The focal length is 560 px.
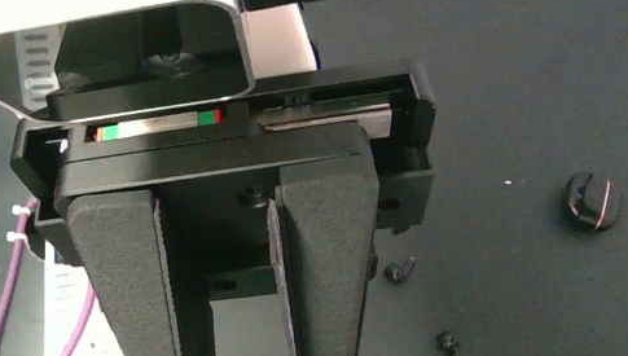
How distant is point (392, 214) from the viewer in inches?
6.07

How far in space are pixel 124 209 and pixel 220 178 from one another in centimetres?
2.1

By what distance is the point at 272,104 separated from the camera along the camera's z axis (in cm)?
13.1

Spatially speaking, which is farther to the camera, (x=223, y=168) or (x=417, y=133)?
(x=417, y=133)

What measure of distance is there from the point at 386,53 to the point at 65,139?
0.53 meters

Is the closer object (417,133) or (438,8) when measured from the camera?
(417,133)

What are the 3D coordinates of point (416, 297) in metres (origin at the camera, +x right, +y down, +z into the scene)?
(0.085, 0.102, 0.493)

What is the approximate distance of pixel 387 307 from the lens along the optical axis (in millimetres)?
486

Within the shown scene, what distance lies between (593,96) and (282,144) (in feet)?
1.90

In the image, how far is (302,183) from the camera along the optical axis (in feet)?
0.38

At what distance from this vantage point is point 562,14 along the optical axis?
675mm

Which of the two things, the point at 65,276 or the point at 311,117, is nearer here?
the point at 311,117

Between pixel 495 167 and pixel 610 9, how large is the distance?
26.7cm

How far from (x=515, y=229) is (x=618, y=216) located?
3.72 inches

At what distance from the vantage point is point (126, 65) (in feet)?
0.27

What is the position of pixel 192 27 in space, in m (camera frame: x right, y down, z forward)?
(-0.016, -0.020, 0.073)

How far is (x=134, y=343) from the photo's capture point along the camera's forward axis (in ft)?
0.38

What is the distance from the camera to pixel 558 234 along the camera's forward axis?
1.744 feet

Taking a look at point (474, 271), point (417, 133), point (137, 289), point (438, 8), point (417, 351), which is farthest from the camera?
point (438, 8)

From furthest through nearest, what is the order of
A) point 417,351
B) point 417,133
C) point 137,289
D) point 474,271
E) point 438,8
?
point 438,8 → point 474,271 → point 417,351 → point 417,133 → point 137,289

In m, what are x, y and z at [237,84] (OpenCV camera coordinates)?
(-0.014, -0.017, 0.100)

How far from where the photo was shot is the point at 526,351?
18.72 inches

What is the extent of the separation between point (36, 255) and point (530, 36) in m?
0.56
